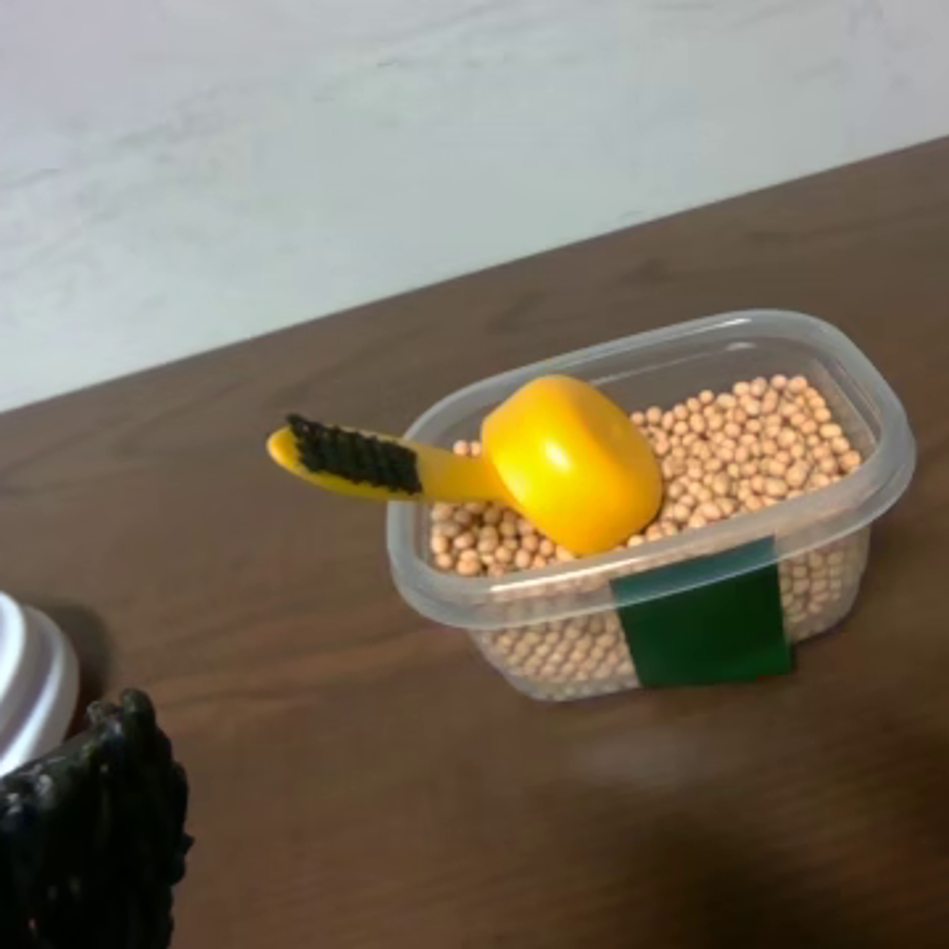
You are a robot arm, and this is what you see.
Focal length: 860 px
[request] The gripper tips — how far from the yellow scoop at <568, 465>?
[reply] 17.0 centimetres.
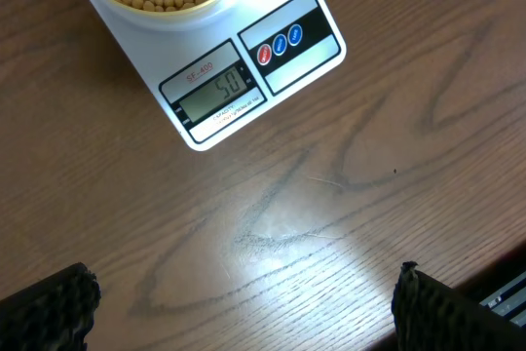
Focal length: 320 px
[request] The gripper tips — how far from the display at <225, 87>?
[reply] 18.5 centimetres.
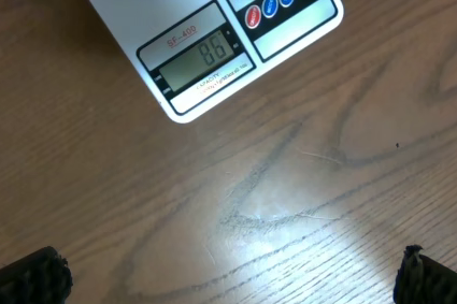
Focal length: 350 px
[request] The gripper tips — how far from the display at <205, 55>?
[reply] 18.5 centimetres.
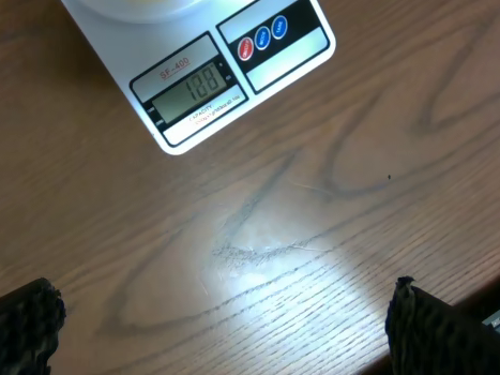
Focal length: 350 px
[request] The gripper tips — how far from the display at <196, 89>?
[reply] 18.5 centimetres.
